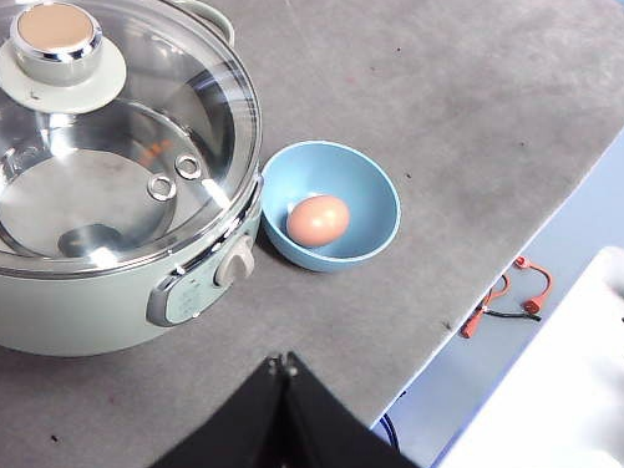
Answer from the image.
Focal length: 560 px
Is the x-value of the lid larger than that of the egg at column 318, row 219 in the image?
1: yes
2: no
2
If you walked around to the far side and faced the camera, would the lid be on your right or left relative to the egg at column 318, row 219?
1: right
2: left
1
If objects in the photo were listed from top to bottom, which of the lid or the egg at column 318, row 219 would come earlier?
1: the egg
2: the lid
2
